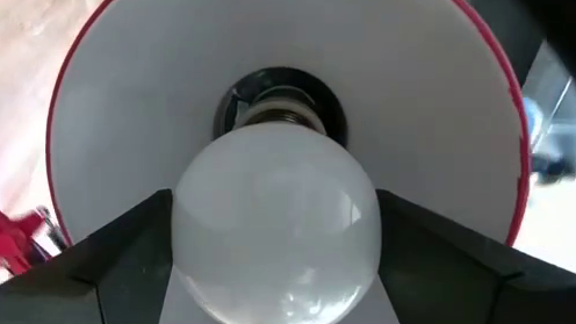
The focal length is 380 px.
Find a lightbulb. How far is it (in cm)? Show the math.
Location: (274, 229)
Opposite edges: (172, 231), (380, 231)
Span in the image = 380 - 172 = 208 px
True span ~ 5.0 cm
Distance = focal length * true span / span in the image = 380 * 5.0 / 208 = 9.1 cm
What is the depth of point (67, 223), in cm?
12.9
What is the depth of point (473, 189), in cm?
10.7
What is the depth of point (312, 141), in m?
0.090
